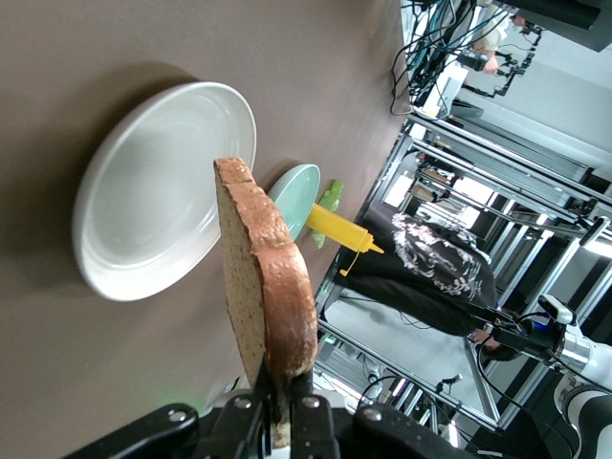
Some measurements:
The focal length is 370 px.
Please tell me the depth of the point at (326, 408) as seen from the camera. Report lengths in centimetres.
11.5
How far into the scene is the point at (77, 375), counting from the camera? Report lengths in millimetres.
345
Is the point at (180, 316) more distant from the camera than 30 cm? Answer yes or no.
yes
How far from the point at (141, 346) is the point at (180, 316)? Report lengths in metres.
0.066
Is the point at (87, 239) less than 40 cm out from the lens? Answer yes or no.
yes
